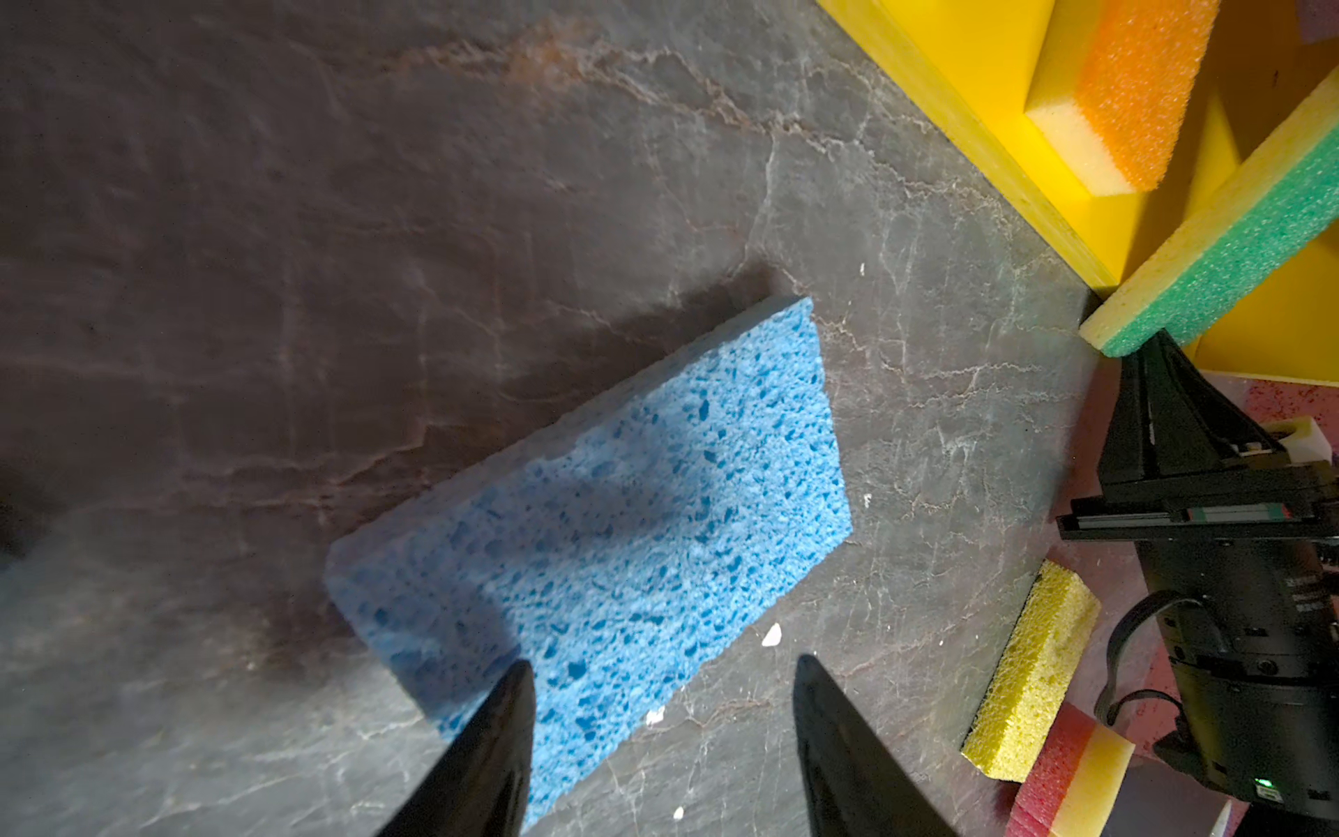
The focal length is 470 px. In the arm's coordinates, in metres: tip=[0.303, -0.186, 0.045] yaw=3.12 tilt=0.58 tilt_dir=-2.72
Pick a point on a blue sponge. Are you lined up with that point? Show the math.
Blue sponge: at (616, 522)
Going straight down, the gripper lands at: (615, 627)
Offset right in the image ≈ 0.000 m
Offset up in the image ≈ 0.025 m
Image right, in the arm's axes = (cos(yaw), sin(yaw)) = (cos(3.12), sin(3.12)) = (-1.000, 0.022)
Image up, in the arm's axes = (-sin(yaw), cos(yaw)) = (-0.022, -1.000)
Move = offset right * image right + offset up * image up = 0.000 * (-1.000, 0.022) + 0.025 * (-0.022, -1.000) = (-0.001, -0.025) m
Goal = tip + move = (0.303, -0.186) + (-0.001, -0.025) = (0.302, -0.211) m
Distance to move = sqrt((-0.001)^2 + (-0.025)^2) = 0.025 m
Lined up (within 0.02 m)? 0.025 >= 0.02, so no
